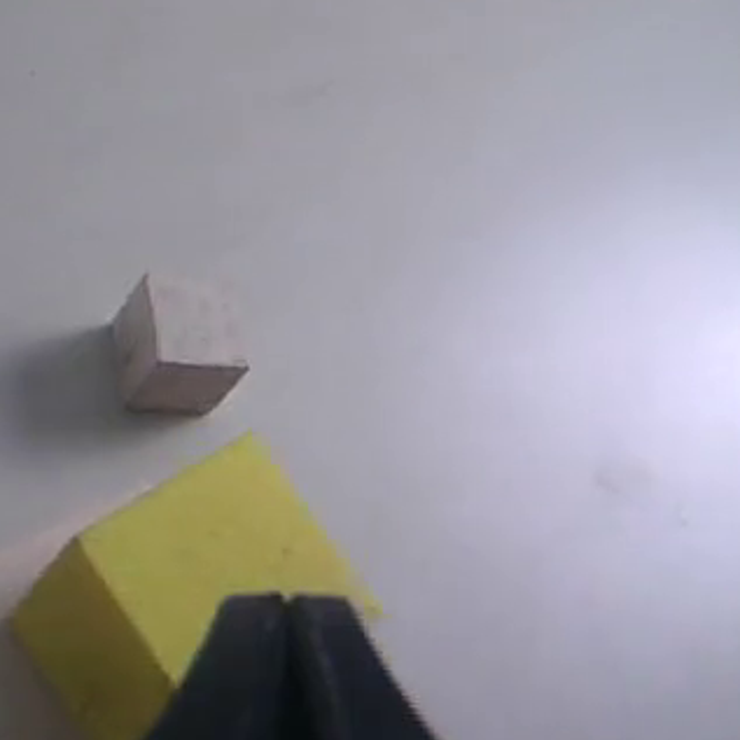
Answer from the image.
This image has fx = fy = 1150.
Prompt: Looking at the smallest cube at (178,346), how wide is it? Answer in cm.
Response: Approximately 5.1 centimetres.

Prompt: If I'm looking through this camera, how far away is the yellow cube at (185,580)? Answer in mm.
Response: Depth: 272 millimetres.

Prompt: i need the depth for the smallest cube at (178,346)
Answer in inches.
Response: About 16.7 inches.

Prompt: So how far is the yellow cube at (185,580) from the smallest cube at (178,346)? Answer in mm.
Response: ~165 millimetres

